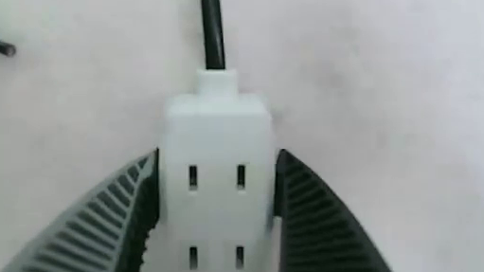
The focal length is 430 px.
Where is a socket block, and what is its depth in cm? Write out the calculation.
Pixel: (215, 174)
Endpoints: (160, 173), (274, 173)
Size in pixels = 274 − 160 = 114 px
Physical size ≈ 2.8 cm
Distance from the camera = focal length × physical size ÷ size in pixels = 430 × 2.8 ÷ 114 = 10.6 cm
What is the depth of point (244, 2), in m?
0.118
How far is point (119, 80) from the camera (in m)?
0.123
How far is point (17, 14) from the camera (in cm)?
11.9
